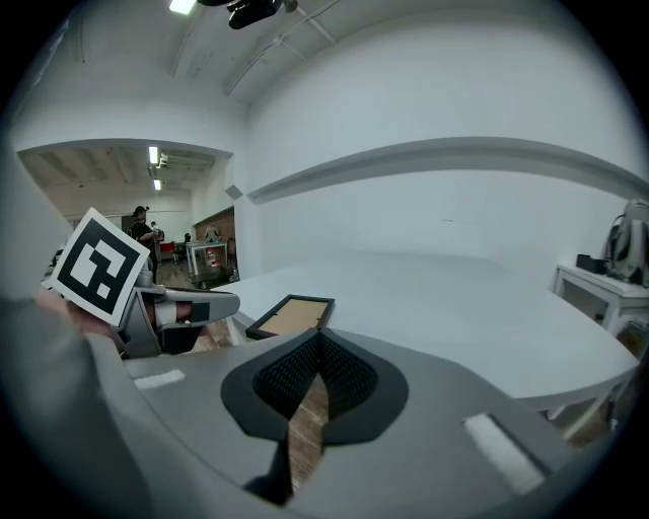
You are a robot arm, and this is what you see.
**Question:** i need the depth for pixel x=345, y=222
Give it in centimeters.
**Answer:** 120.9 centimeters.

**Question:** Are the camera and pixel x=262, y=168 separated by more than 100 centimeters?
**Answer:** Yep.

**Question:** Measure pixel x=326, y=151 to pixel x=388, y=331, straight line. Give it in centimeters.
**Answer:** 125.1 centimeters.

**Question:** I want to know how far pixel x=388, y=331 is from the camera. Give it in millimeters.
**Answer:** 220 millimeters.

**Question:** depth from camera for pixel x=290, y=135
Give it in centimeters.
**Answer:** 124.5 centimeters.

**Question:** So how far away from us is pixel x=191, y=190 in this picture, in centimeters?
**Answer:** 447.7 centimeters.

